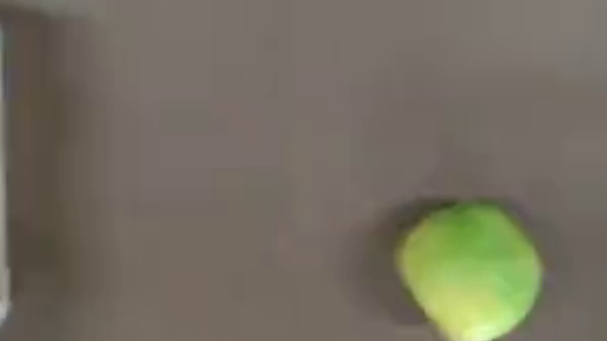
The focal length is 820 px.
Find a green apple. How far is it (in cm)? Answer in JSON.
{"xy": [471, 264], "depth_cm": 45.5}
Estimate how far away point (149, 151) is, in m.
0.50
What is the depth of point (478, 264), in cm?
45.5
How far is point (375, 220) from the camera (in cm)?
51.2
